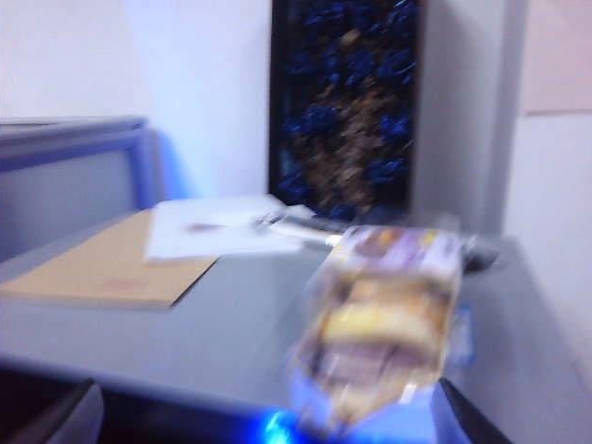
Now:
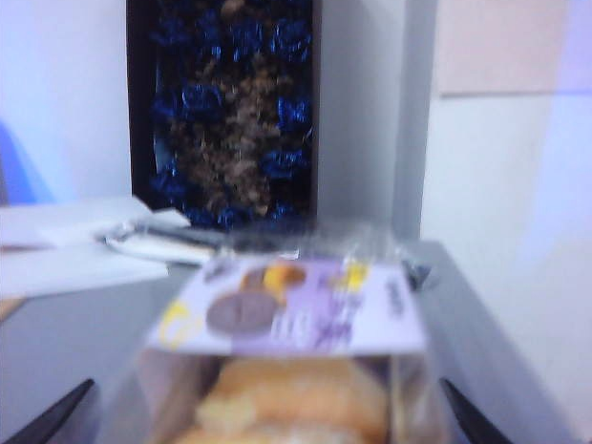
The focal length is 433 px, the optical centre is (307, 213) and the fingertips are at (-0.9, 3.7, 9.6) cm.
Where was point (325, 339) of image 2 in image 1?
[410, 261]
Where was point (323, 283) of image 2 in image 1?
[412, 238]
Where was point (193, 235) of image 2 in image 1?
[319, 223]
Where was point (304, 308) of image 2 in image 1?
[401, 249]
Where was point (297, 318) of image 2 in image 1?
[397, 253]
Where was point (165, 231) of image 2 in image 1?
[300, 218]
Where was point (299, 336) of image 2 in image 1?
[397, 260]
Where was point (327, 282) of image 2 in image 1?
[414, 237]
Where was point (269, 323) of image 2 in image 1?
[384, 254]
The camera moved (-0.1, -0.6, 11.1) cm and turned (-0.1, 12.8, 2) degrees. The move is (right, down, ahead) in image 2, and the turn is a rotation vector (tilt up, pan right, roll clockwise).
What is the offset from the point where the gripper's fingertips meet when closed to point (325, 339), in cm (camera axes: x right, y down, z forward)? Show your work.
In image 1: (410, 261)
Lens distortion: small
Without the rotation = (410, 261) rotated by (0.1, -12.8, -2) degrees = (313, 257)
Parallax in y = 257 - 339 = -82 px
Pixels from centre = 257 - 213 = 44 px
Depth = (focal length · move down - pixels from centre · move ahead) / parallax = (433 · (-0.6) - 44 · 11.1) / (-82) = (-259.8 - 488.4) / (-82) = -748.2 / (-82) = 9.1 cm
Right of the camera = (x - centre x) · depth / focal length = (325 - 307) · 9.1 / 433 = 0.4 cm
Down from the camera = (y - centre y) · depth / focal length = (339 - 213) · 9.1 / 433 = 2.6 cm
From the fingertips = (right, down, depth) - fingertips = (0.4, 2.6, 9.1) - (-0.9, 3.7, 9.6) = (1.3, -1.1, -0.5) cm
Would the fingertips close on that exact spot? maybe
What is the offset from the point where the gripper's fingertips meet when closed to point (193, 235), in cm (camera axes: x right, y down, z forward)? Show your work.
In image 1: (319, 223)
Lens distortion: small
Without the rotation = (319, 223) rotated by (0.1, -12.8, -2) degrees = (222, 224)
Parallax in x = 222 - 193 = 29 px
Pixels from centre = 222 - 307 = -85 px
Depth = (focal length · move right - pixels from centre · move ahead) / parallax = (433 · (-0.1) - (-85) · 11.1) / 29 = (-43.3 - (-943.5)) / 29 = 900.2 / 29 = 31.0 cm
Right of the camera = (x - centre x) · depth / focal length = (193 - 307) · 31.0 / 433 = -8.2 cm
Down from the camera = (y - centre y) · depth / focal length = (235 - 213) · 31.0 / 433 = 1.6 cm
From the fingertips = (right, down, depth) - fingertips = (-8.2, 1.6, 31.0) - (-0.9, 3.7, 9.6) = (-7.3, -2.1, 21.4) cm
Would the fingertips close on that exact spot? no
